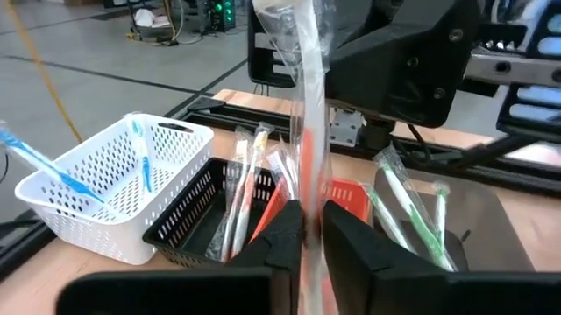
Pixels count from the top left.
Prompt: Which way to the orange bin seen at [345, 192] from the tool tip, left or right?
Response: right

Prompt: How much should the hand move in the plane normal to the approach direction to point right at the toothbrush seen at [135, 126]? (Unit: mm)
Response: left: 227 mm, then down: 39 mm

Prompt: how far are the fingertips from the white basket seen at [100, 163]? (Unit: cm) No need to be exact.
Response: 38 cm

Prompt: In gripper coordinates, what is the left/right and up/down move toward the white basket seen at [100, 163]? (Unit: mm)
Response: left: 261 mm, then down: 80 mm

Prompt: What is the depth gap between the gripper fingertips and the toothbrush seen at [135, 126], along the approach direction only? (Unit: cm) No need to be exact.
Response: 31 cm

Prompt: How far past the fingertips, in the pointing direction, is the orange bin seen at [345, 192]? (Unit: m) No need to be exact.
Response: 0.24 m

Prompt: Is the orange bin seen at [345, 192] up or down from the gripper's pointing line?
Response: down

